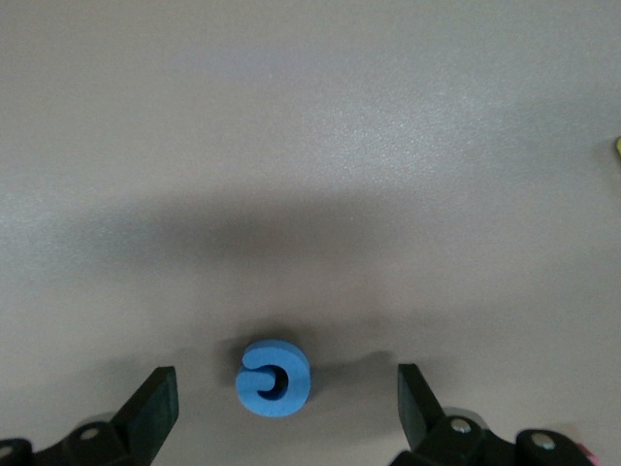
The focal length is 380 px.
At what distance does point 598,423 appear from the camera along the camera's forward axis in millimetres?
162

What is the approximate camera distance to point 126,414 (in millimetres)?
115

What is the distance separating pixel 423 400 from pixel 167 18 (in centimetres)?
16.9

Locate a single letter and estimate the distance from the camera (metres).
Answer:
[274, 378], 0.159 metres

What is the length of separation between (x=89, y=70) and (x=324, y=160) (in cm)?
10.2

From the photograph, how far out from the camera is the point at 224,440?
16.9 centimetres

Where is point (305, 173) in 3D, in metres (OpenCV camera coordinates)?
(-0.003, -0.025, 0.153)

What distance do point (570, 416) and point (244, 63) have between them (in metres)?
0.203

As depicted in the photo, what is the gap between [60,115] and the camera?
6.04 inches

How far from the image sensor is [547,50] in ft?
0.472

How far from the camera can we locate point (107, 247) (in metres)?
0.160

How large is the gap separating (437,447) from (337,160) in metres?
0.104

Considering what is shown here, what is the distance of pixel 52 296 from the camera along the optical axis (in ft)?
0.536

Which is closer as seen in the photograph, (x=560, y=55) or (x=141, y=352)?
(x=560, y=55)

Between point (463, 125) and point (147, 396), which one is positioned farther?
point (463, 125)

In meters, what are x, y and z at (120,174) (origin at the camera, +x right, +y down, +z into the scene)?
(-0.080, -0.025, 0.156)

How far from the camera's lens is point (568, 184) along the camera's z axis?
0.150 meters
